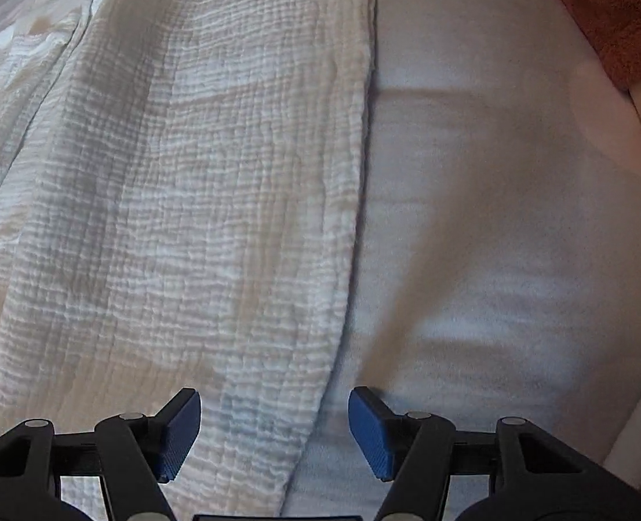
Q: Between the surface at (19, 412) and the surface at (470, 324), which is further from where the shot was taken?
A: Comparing how far the surface at (470, 324) and the surface at (19, 412) are from the camera, the farther is the surface at (19, 412).
Q: In this picture, how far from the camera is the surface at (130, 28)?
A: The surface at (130, 28) sits 21.2 cm from the camera.
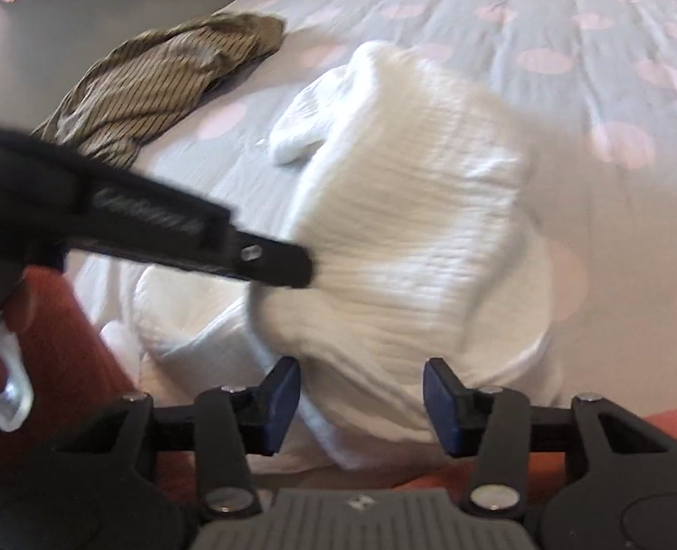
Q: Between the surface at (311, 211) and the surface at (567, 3), which is further from where the shot was taken?
A: Comparing how far the surface at (567, 3) and the surface at (311, 211) are from the camera, the farther is the surface at (567, 3).
Q: In this picture, how far from the camera is the surface at (86, 129)?
A: The surface at (86, 129) sits 50.1 cm from the camera.
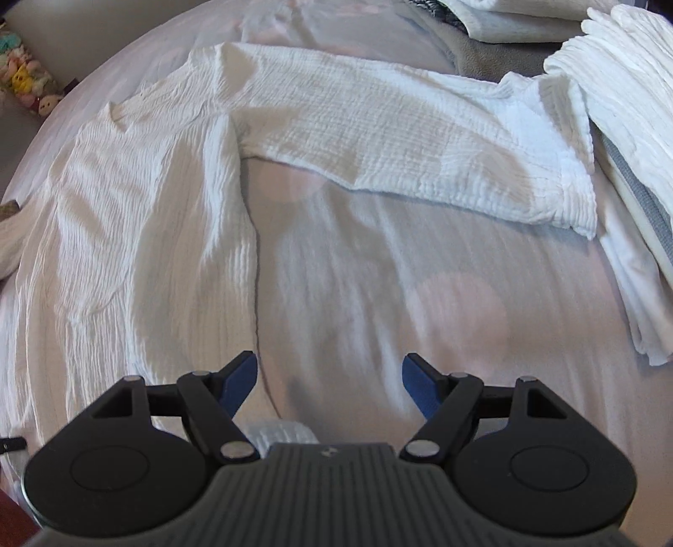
Q: Between the surface at (188, 281) and the surface at (218, 48), which is further from where the shot was taken?
A: Comparing how far the surface at (218, 48) and the surface at (188, 281) are from the camera, the farther is the surface at (218, 48).
Q: In this picture, how far from the camera is the surface at (123, 253)?
A: The surface at (123, 253) sits 25.6 cm from the camera.
